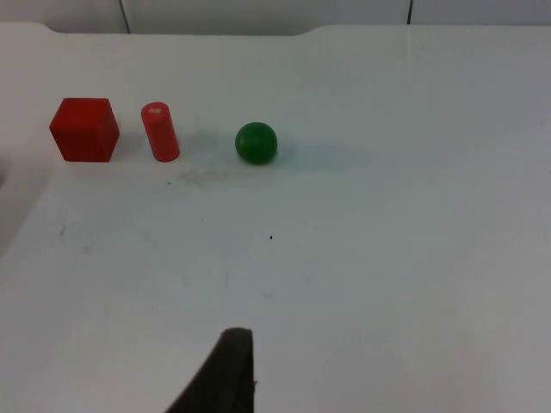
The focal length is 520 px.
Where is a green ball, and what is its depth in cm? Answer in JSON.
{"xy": [256, 142], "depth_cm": 54.0}
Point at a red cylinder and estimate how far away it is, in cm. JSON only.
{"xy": [159, 132], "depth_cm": 54.1}
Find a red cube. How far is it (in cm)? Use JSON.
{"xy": [83, 128], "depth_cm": 54.1}
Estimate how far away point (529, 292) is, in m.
0.445
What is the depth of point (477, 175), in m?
0.538
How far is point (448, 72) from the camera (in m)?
0.653
